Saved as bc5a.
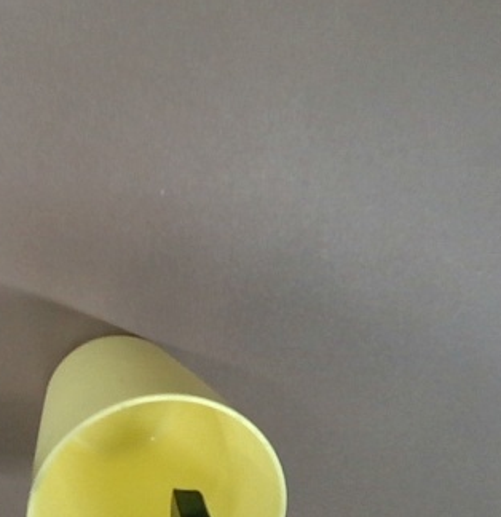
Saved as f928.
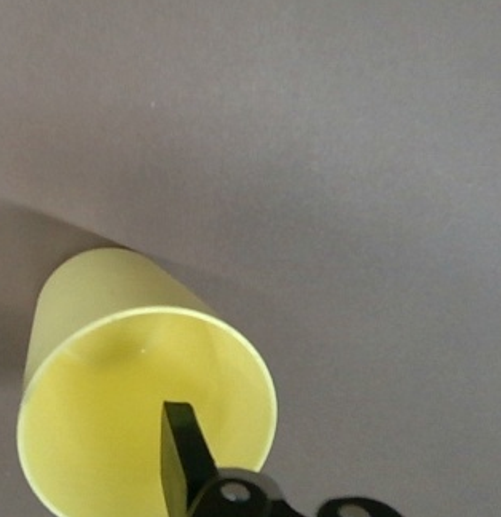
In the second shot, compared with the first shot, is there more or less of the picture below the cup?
more

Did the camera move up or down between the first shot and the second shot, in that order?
down

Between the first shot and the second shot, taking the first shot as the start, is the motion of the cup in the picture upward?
yes

